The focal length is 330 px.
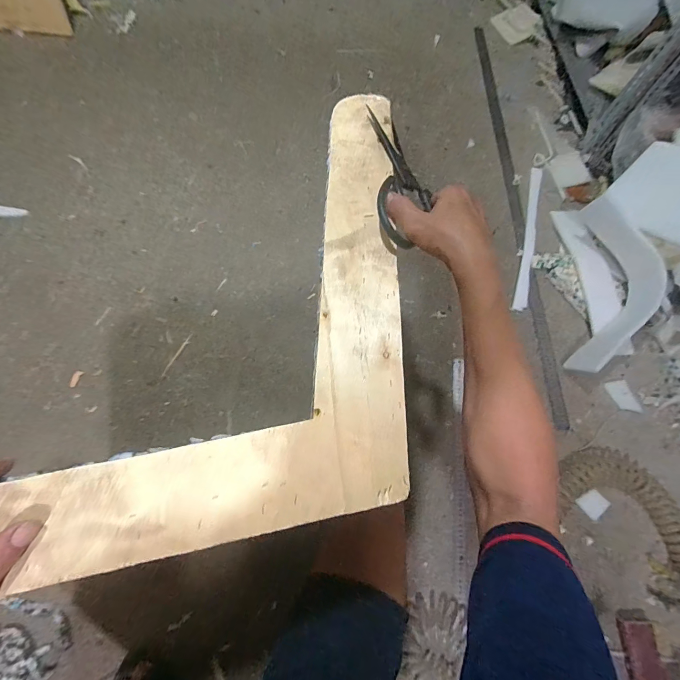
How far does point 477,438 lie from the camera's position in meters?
0.312

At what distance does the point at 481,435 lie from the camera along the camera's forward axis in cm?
30.9

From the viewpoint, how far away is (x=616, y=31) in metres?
1.028

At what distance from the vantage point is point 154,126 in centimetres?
110.8

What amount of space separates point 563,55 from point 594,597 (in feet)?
5.394

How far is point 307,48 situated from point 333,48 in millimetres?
101

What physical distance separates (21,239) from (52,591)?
34.34 inches

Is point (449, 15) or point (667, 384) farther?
point (449, 15)

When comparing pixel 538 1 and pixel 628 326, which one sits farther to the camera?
pixel 538 1

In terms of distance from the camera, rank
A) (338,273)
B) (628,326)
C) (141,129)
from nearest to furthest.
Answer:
1. (338,273)
2. (628,326)
3. (141,129)

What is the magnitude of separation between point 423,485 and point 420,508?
4.7 centimetres

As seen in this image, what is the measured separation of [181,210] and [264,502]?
95.8 cm

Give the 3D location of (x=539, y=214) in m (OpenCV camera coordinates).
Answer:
(0.606, -0.382, 1.017)

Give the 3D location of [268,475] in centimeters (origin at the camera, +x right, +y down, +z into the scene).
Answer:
(-6.0, 11.5, 28.3)

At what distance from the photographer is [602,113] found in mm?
1022

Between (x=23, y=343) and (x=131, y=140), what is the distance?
711 mm

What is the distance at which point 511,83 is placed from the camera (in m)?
1.240

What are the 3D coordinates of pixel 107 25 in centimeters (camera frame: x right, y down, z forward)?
(-86.5, -116.7, 124.4)

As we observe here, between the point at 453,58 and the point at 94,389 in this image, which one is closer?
the point at 94,389

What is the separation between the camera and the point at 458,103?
3.955ft

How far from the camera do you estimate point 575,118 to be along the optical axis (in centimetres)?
115.2

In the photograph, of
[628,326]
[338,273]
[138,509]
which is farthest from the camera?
[628,326]

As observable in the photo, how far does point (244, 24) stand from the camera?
131.5 centimetres
